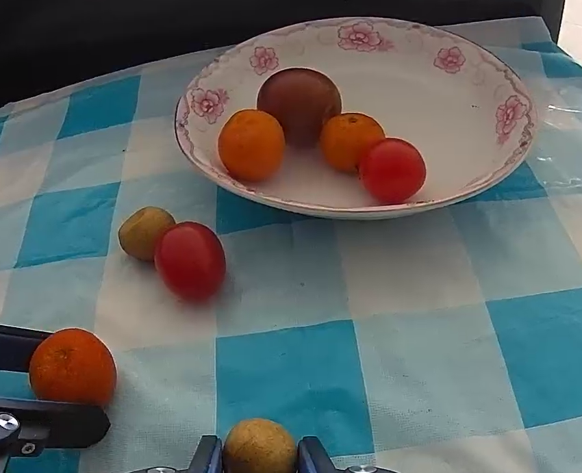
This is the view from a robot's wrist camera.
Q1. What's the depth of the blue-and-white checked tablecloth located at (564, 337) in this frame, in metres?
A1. Somewhere near 0.179 m.

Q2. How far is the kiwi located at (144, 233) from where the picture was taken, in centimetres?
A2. 21.9 cm.

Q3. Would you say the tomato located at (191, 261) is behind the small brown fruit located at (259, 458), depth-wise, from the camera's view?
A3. Yes.

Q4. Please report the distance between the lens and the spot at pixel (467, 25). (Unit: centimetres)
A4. Around 33.7 cm.

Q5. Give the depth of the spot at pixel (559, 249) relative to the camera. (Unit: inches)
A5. 8.2 in or so.

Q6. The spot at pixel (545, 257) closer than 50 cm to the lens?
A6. Yes.

